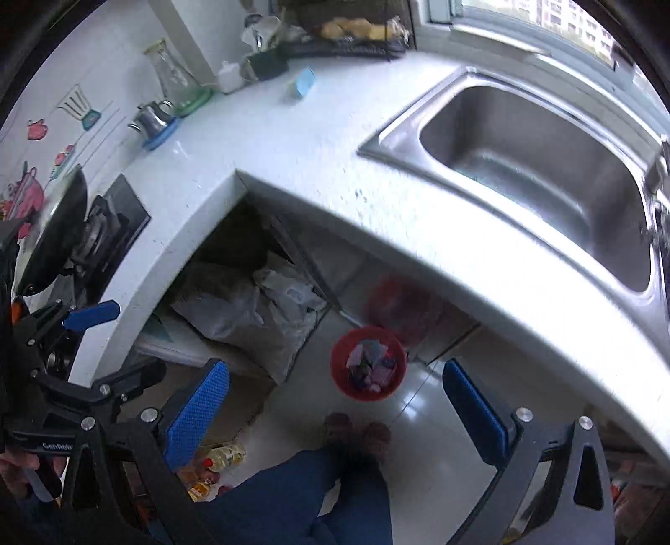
### How far apart are point x=372, y=191 and point x=313, y=158 in real space, point to point?
9.8 cm

### Am I right that point x=434, y=376 is closer to the camera than point x=372, y=191, or not? True or false?
false

### What's the z-distance of point x=318, y=413 from the camera?
89.1 cm

### Tell me whether point x=390, y=473 is closer to the camera than point x=313, y=158. True or false?
false

### Estimate the real-world distance between point x=318, y=413 and point x=497, y=153.
101.6 cm

